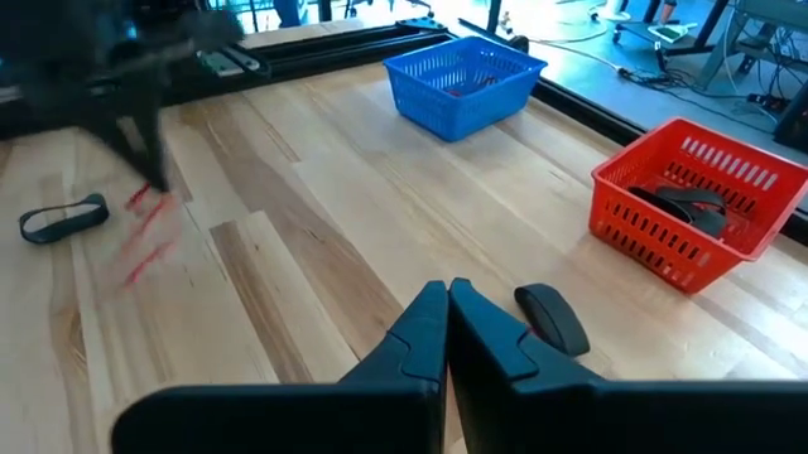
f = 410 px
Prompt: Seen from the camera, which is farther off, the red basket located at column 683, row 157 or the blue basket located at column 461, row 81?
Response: That would be the blue basket.

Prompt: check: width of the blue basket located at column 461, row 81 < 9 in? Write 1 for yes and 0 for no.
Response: 1

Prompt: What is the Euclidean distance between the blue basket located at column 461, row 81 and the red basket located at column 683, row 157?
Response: roughly 0.268 m

